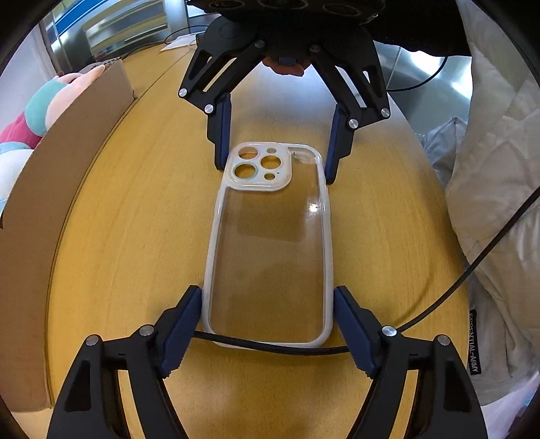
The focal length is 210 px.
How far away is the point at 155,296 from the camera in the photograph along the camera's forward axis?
119 millimetres

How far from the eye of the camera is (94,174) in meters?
0.165

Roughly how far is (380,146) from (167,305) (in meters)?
0.234

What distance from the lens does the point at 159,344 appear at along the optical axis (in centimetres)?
6.4

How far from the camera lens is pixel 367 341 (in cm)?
6.6

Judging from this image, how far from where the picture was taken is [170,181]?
0.157 meters

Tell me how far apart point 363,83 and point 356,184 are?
82mm

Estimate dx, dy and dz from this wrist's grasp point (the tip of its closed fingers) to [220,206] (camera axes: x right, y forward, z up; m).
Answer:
(-0.032, 0.010, 0.053)

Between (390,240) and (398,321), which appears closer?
(398,321)

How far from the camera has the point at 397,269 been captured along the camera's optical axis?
12.7 cm

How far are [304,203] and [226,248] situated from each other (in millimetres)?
63

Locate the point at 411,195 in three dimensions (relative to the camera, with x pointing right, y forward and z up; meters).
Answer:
(0.132, 0.154, 0.035)

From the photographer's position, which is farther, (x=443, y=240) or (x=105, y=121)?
(x=105, y=121)

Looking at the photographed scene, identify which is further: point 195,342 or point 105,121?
point 105,121

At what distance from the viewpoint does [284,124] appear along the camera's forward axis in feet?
0.605

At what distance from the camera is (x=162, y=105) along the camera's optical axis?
0.210 metres

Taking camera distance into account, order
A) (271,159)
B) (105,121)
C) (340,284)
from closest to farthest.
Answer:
(340,284)
(271,159)
(105,121)

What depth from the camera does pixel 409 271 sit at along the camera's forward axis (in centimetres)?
12.7

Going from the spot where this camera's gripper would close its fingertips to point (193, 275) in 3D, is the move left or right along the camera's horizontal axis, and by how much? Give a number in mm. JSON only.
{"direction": "left", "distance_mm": 48}

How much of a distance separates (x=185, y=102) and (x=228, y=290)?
23.3 centimetres

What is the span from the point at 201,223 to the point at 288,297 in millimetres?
78

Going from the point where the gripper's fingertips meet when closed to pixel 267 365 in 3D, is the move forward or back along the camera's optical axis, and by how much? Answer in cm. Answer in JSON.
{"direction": "back", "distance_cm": 2.6}

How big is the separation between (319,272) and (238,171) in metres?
0.095

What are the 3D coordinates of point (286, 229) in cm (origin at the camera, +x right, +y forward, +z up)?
(1.3, 13.8, 0.2)

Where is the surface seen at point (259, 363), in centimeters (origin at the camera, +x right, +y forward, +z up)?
(-0.5, 10.4, -7.7)

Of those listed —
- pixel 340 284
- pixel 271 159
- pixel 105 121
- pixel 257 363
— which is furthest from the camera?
pixel 105 121

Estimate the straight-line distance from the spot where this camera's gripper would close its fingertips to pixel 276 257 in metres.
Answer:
0.020
